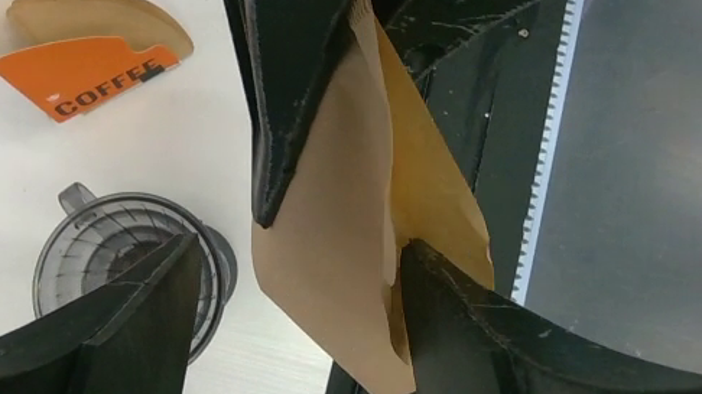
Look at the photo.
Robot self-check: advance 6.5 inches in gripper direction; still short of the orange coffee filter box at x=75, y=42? Yep.
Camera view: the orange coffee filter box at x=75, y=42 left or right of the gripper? Left.
